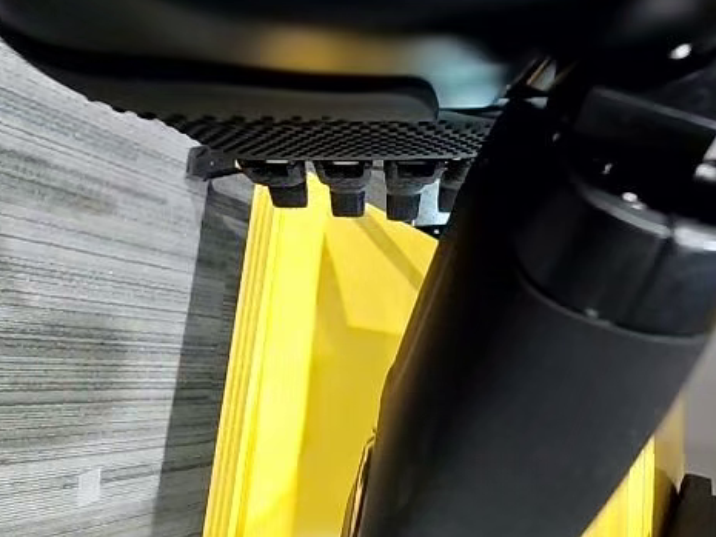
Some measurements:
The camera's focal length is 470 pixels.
Estimate the camera's range to point [575, 517].
7.1 centimetres
how far is it point [575, 517] to point [373, 306]
62.8 centimetres
Which of point [194, 154] and point [381, 154] is the camera farther from?
point [194, 154]
which is nearer, point [40, 351] or point [373, 306]
point [40, 351]
